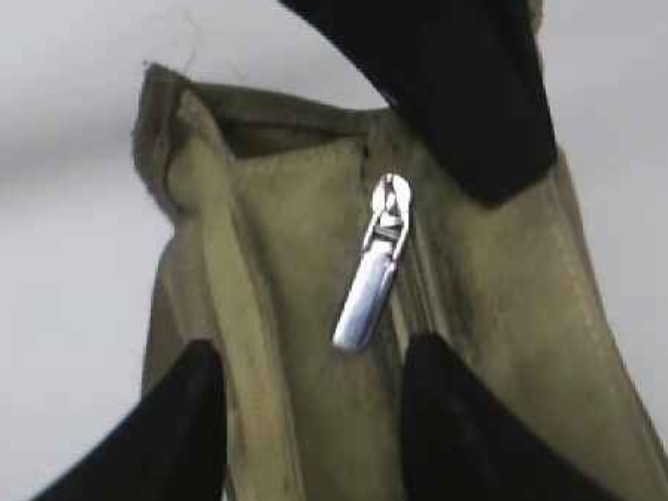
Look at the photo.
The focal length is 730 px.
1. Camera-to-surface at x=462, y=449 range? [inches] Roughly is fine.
3 inches
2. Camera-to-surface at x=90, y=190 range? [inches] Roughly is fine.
14 inches
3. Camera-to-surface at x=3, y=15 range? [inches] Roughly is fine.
15 inches
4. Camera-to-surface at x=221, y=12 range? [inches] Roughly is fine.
15 inches
